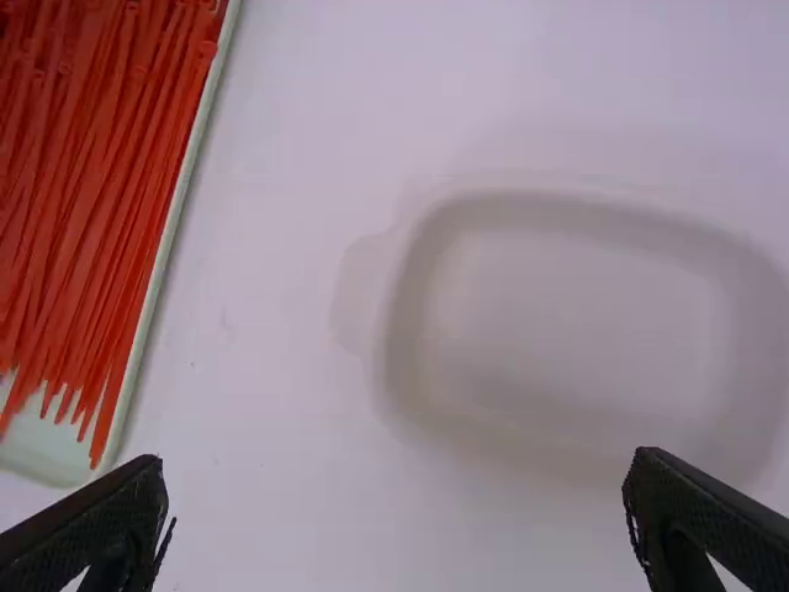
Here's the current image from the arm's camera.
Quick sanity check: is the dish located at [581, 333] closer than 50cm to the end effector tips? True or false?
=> True
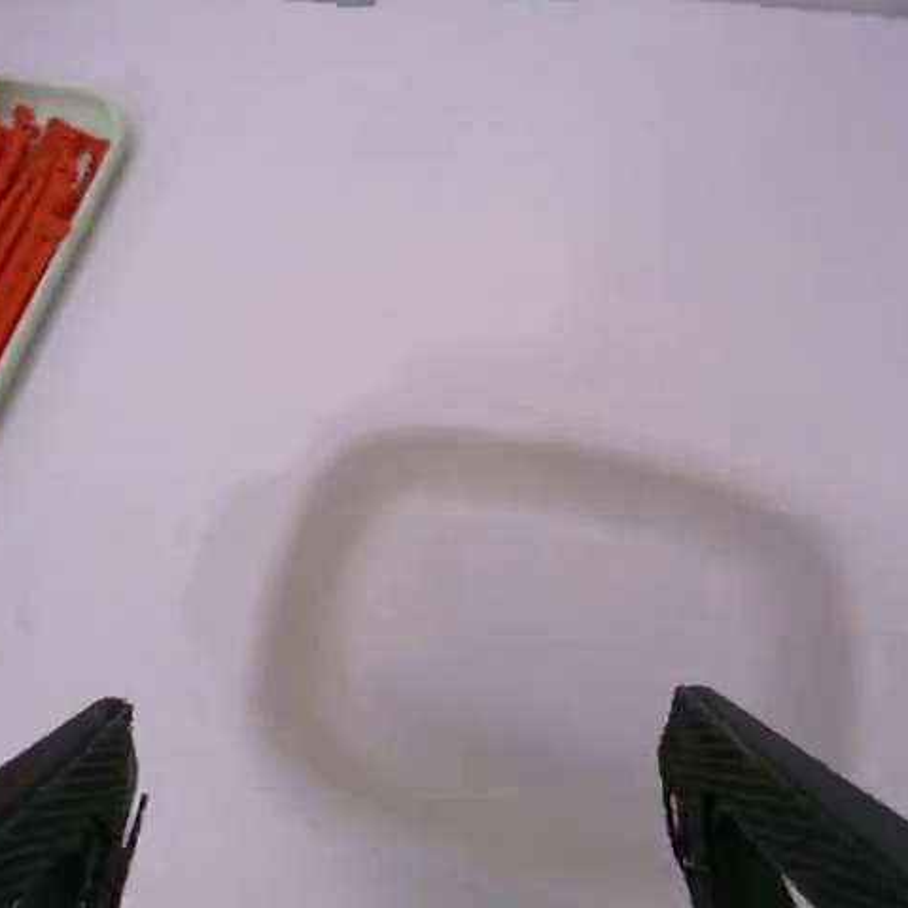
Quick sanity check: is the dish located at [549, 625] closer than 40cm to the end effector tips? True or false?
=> True
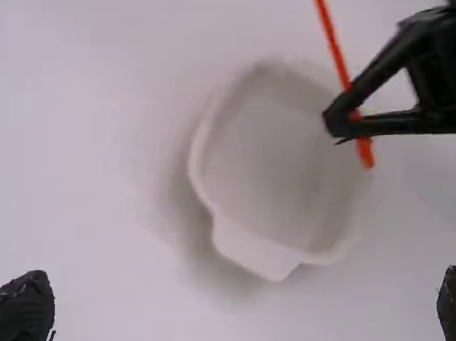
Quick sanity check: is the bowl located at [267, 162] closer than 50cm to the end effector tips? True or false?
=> True
